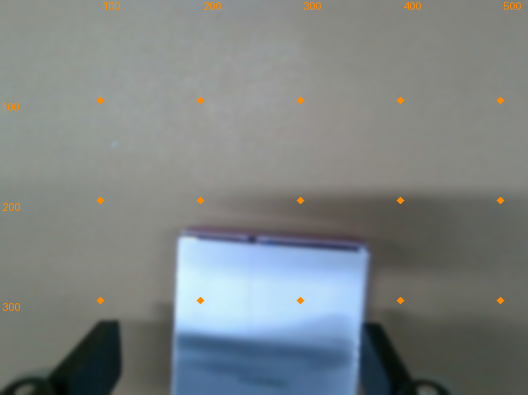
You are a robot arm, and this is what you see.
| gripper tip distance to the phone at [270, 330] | 12 mm. |
